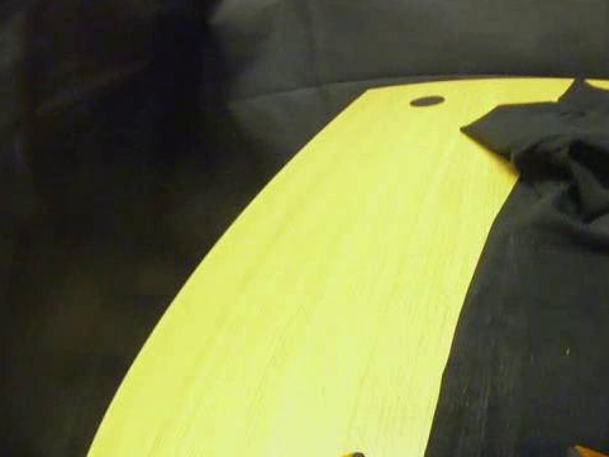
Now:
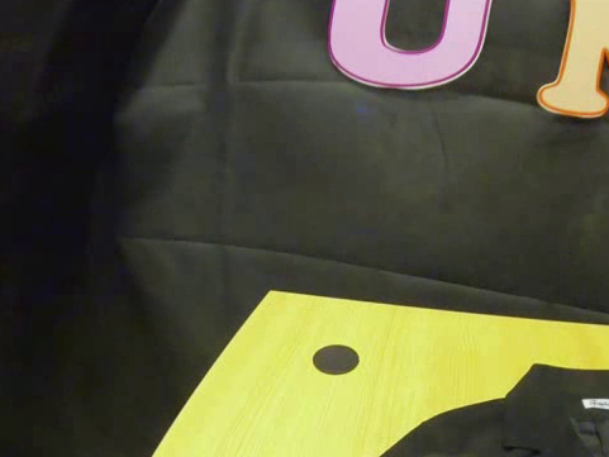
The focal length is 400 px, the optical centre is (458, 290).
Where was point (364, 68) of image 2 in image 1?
out of view
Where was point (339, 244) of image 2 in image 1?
[420, 66]
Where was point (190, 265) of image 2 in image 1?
[295, 111]
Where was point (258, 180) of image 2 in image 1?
[344, 33]
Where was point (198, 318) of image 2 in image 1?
hidden
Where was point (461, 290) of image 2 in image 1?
hidden
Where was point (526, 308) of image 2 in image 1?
hidden
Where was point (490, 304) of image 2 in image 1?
hidden
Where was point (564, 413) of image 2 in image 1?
[605, 103]
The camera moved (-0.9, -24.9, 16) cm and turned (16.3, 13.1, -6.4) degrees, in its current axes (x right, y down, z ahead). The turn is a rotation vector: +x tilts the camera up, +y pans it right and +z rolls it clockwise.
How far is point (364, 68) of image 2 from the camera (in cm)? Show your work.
Match in image 1: out of view, so can't triangulate
Depth by eye ≈ 51.6 cm
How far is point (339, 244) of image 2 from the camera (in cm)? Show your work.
Match in image 1: (420, 66)
Lens distortion: too large to triangulate
Depth by eye ≈ 66.3 cm
